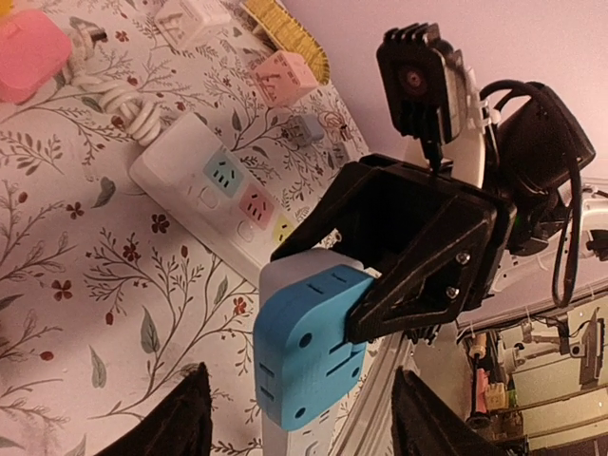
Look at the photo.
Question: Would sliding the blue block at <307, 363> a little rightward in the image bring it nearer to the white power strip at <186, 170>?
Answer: No

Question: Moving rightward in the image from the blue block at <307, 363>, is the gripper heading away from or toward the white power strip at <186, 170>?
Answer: Away from

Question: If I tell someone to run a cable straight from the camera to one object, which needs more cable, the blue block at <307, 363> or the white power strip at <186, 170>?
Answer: The white power strip

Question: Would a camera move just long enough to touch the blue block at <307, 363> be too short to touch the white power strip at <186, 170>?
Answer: Yes

